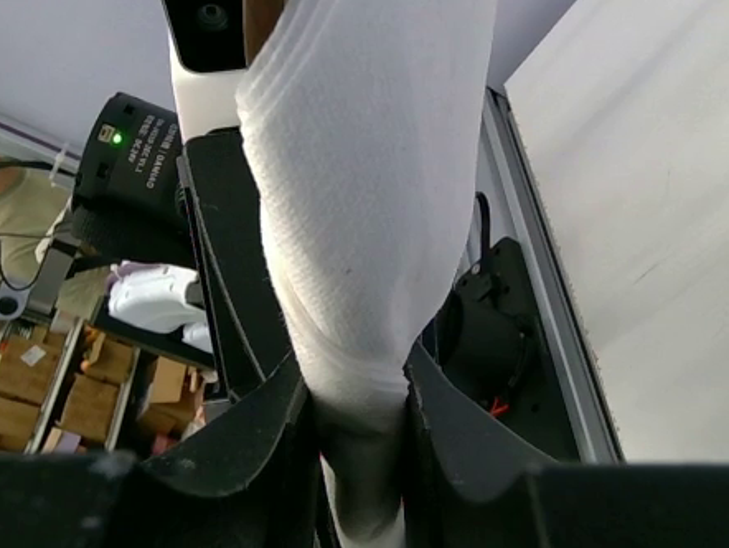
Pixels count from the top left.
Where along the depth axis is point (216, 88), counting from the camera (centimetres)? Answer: 19.4 centimetres
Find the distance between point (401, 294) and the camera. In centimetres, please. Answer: 11.2 centimetres
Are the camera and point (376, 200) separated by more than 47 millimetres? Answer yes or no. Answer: yes
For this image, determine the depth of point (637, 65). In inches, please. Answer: 17.8 inches
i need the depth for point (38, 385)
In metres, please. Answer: 3.339 metres
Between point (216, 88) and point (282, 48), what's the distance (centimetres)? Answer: 11.0 centimetres
